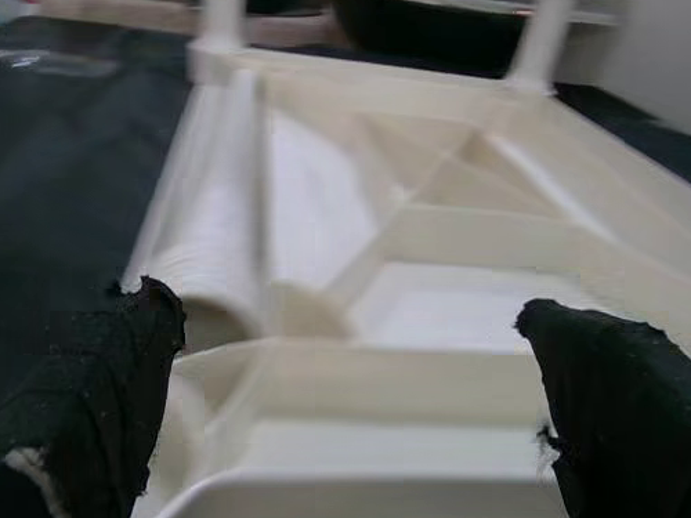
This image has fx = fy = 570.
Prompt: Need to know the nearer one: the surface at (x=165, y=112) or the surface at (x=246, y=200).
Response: the surface at (x=246, y=200)

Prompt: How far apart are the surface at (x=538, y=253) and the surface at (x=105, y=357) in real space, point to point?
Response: 28.0 cm

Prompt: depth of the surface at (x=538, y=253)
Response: 31.4 cm

